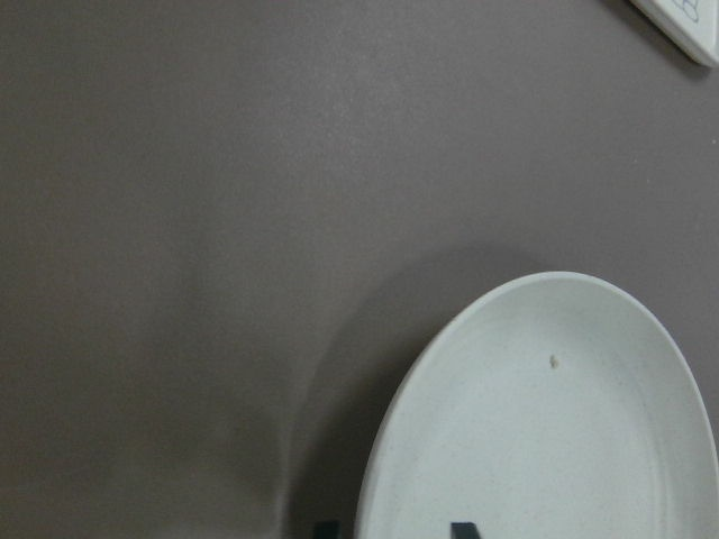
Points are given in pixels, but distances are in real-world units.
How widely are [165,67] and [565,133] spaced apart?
0.195 meters

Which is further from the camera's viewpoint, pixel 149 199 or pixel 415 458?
pixel 415 458

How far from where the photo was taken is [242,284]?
17.3cm

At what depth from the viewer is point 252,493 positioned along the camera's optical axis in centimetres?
16.5

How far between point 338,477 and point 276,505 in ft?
0.075

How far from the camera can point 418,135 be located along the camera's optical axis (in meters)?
0.219

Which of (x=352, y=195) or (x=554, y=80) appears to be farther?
(x=554, y=80)

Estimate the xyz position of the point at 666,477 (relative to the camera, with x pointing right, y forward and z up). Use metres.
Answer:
(0.151, 0.255, -0.101)

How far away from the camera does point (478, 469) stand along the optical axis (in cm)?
20.6

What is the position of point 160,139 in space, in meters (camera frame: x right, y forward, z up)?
(-0.063, 0.166, 0.042)

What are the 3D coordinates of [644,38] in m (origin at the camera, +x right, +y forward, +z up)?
(0.173, 0.317, 0.143)

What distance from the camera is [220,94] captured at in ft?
0.583

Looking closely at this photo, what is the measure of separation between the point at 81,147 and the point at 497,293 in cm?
14.3

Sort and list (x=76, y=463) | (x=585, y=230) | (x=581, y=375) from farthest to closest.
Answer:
(x=585, y=230) > (x=581, y=375) > (x=76, y=463)

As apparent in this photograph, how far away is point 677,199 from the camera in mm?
313

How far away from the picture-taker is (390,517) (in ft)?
0.582

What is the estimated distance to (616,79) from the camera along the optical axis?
0.973 ft

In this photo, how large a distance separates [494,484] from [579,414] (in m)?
0.059

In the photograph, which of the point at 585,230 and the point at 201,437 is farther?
the point at 585,230

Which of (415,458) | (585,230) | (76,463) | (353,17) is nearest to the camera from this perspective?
(76,463)

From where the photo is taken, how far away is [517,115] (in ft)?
0.823

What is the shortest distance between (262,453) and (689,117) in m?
0.331

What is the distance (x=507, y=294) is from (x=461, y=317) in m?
0.026
